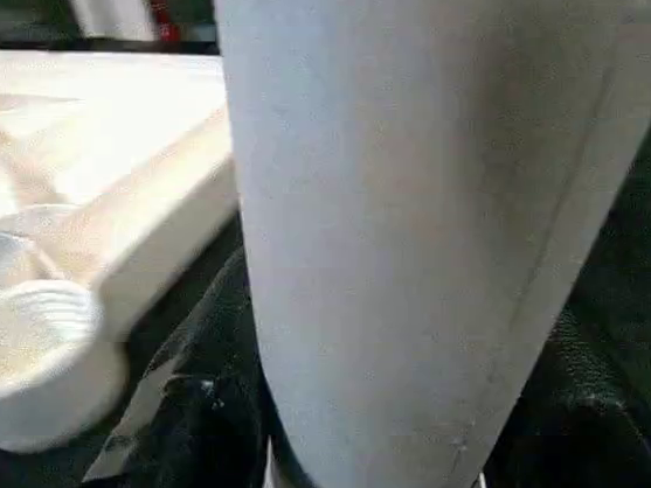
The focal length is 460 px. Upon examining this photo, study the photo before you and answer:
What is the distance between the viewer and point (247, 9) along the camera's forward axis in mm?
43

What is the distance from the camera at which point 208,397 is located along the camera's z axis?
0.206ft

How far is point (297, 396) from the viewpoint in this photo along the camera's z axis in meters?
0.067

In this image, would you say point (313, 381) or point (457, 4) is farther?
point (313, 381)

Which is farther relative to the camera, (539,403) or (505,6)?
(539,403)

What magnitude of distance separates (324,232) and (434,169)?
0.045 feet

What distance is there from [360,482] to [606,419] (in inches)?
1.45

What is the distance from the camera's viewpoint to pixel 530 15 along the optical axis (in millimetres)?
36

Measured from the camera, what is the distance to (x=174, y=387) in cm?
6.2

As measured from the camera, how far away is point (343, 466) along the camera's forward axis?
71mm

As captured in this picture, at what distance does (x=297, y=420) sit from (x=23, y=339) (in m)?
0.167

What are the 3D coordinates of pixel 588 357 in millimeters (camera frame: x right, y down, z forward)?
(39, 17, 67)

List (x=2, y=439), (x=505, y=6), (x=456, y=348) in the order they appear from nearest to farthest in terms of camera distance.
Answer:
(x=505, y=6)
(x=456, y=348)
(x=2, y=439)

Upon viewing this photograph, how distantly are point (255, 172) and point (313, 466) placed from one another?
0.050 metres

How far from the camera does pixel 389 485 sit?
0.237 feet

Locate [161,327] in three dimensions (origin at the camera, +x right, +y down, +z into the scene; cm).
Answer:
(-7.7, 4.0, 22.1)

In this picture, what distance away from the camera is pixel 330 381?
0.062 metres

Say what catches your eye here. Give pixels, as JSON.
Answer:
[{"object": "white cup", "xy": [33, 312]}]
